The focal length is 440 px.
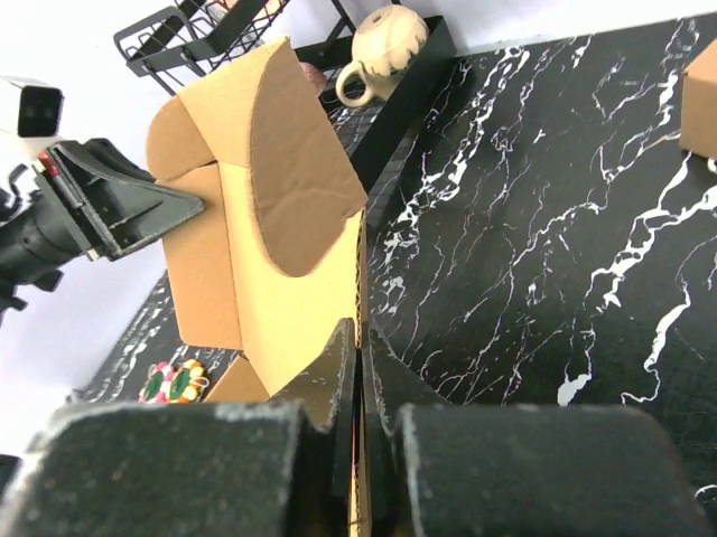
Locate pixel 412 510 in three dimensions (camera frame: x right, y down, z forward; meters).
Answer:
(0.004, 0.018, 0.033)

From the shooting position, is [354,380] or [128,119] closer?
[354,380]

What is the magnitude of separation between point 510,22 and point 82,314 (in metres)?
0.80

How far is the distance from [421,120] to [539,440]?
1.813 ft

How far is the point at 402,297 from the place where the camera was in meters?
0.42

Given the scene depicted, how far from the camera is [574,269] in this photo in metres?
0.33

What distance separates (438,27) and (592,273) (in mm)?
379

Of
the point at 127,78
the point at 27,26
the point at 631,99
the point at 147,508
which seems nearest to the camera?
the point at 147,508

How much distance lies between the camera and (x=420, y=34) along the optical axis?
519 mm

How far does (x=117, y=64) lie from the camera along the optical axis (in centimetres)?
70.6

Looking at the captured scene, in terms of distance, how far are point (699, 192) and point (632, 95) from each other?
0.397 feet

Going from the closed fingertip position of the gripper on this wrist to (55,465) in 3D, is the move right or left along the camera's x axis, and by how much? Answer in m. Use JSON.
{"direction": "left", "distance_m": 0.020}

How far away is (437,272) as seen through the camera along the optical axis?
40.7cm

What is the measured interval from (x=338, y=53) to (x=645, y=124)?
49.0 centimetres

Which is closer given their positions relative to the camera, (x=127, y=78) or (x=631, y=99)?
(x=631, y=99)

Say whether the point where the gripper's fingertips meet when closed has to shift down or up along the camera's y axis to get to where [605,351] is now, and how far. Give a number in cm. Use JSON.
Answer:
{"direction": "down", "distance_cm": 3.2}

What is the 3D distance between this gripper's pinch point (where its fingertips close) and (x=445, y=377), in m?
0.22

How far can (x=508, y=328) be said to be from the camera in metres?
0.34

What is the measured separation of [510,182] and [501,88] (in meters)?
0.14

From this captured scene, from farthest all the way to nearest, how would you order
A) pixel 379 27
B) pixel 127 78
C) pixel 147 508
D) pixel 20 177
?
pixel 127 78 → pixel 379 27 → pixel 20 177 → pixel 147 508

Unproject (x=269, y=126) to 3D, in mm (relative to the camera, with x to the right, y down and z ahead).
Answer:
(-31, -49, 147)

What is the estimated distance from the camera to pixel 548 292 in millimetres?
331

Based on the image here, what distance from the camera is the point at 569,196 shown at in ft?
1.18

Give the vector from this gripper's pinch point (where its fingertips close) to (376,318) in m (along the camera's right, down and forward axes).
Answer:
(0.015, 0.024, 0.276)

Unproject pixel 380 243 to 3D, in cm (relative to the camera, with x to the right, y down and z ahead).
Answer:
(1.9, -3.2, 47.5)

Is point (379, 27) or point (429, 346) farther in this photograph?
point (379, 27)

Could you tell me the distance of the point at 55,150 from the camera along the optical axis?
0.33m
